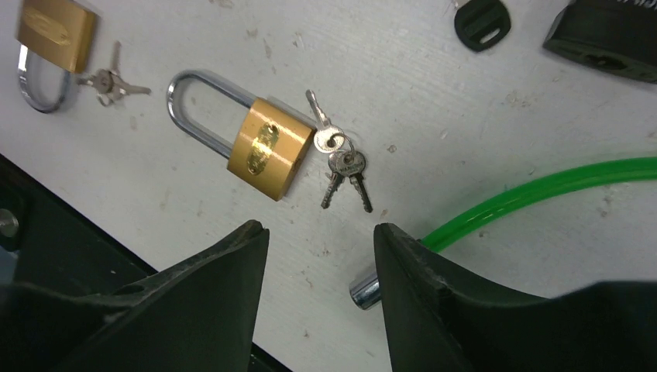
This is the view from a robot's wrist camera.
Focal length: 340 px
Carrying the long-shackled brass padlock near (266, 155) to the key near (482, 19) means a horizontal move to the right in the frame.
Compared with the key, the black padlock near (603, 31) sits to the right in the photo.
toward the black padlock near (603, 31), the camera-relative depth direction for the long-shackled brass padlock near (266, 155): closer
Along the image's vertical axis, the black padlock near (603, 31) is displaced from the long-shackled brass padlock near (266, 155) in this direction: up.
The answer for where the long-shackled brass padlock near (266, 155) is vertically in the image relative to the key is down.
